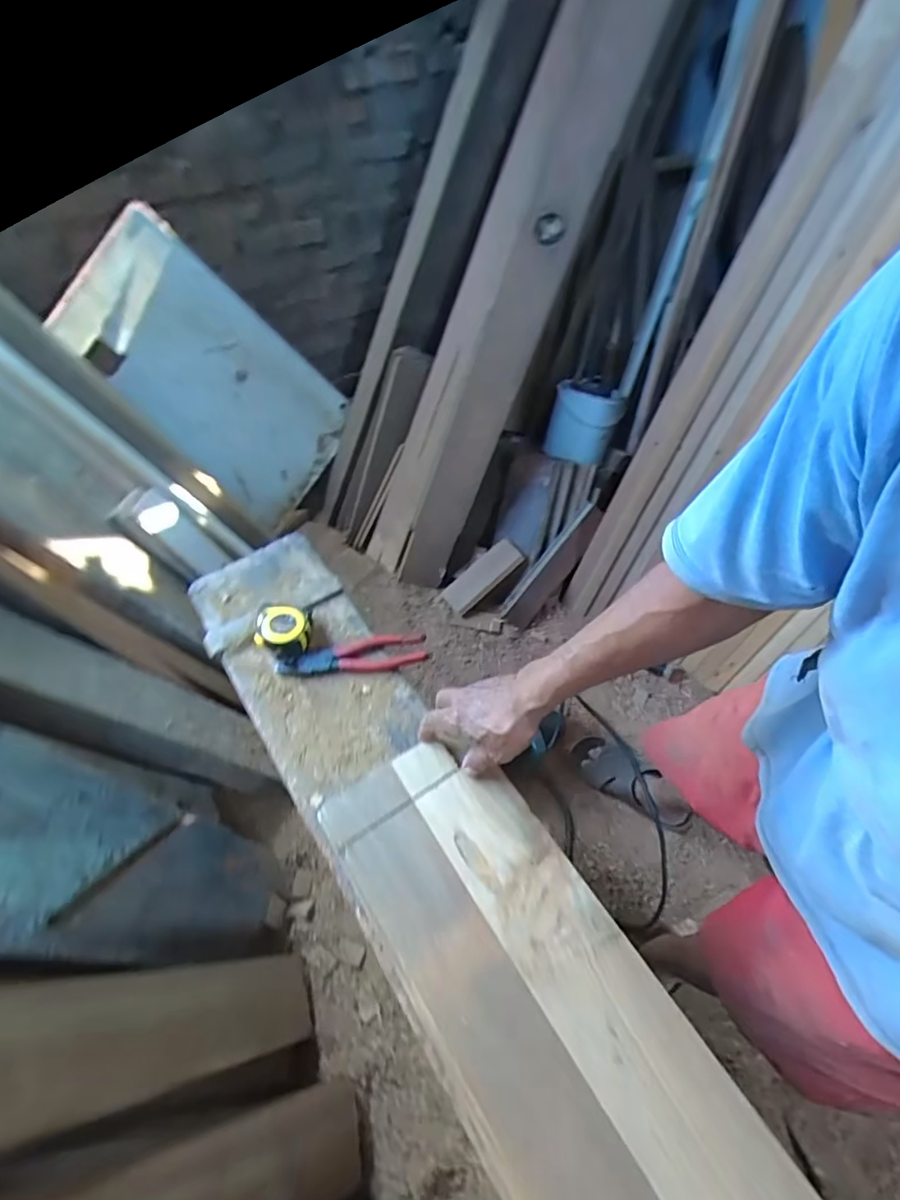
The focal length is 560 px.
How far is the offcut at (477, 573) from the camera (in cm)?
145.8
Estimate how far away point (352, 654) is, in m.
0.733
